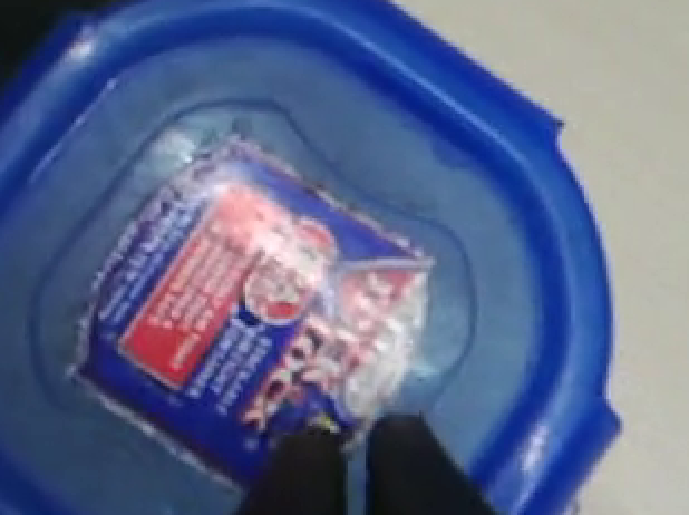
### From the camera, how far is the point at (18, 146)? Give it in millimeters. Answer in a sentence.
From the lens, the point at (18, 146) is about 132 mm away.

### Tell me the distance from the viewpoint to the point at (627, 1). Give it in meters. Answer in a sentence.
The point at (627, 1) has a depth from the camera of 0.361 m.

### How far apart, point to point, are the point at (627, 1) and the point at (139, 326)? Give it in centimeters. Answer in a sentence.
The segment joining the point at (627, 1) and the point at (139, 326) has a length of 27.2 cm.

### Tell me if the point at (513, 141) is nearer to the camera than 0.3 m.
yes

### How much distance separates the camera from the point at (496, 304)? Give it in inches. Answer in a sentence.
The distance from the camera to the point at (496, 304) is 5.4 in.

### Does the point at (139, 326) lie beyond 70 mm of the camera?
yes

